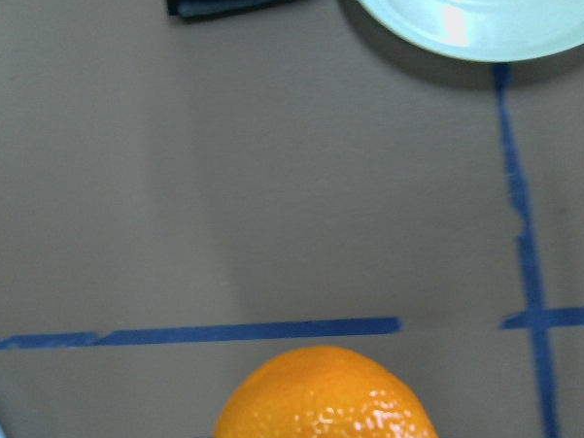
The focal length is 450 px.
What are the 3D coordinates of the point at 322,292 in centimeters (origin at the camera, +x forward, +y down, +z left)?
(27.8, 4.6, -1.9)

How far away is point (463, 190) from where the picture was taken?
26.3cm

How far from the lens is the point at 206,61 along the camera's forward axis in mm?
300

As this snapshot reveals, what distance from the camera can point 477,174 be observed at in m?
0.262

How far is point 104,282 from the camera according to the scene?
1.011ft

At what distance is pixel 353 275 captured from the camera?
27.4 centimetres

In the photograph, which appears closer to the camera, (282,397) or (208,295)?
(282,397)

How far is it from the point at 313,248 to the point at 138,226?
0.121 m

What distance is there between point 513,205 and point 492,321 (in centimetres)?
6.7

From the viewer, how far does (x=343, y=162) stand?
279 millimetres

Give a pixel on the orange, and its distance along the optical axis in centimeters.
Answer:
[328,398], 15.1 centimeters

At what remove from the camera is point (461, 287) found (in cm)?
26.1

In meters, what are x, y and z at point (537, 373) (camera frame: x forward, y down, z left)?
(0.251, 0.085, -0.136)

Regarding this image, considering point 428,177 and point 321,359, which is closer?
point 321,359

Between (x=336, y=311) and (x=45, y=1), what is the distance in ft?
1.015

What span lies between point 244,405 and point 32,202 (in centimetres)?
25.0

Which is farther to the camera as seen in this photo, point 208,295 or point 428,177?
point 208,295

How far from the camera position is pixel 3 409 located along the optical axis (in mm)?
319
